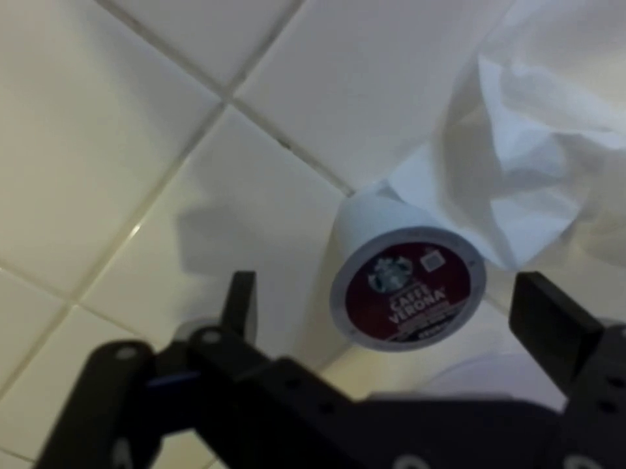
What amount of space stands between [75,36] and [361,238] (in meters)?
0.109

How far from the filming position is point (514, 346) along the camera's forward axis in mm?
234

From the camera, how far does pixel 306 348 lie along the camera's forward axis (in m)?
0.226

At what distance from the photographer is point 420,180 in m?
0.171

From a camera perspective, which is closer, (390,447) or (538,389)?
(390,447)

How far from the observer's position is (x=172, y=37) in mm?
152

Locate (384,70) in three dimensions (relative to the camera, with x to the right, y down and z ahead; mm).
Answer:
(24, -56, 164)

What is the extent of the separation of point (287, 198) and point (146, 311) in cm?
8.1

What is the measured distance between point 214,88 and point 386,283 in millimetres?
86

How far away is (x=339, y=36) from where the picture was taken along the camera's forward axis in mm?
157

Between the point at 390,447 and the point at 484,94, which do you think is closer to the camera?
the point at 390,447

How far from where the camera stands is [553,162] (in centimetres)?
14.6

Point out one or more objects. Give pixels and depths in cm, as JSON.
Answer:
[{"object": "coffee pod", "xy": [407, 286], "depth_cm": 14.5}]

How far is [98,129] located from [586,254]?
201 mm

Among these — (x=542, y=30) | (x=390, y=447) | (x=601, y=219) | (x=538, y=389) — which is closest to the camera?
(x=390, y=447)

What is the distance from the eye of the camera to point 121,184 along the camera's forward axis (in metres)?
0.174

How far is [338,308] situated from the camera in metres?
0.148

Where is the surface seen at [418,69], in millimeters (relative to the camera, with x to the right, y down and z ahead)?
(36, -56, 164)
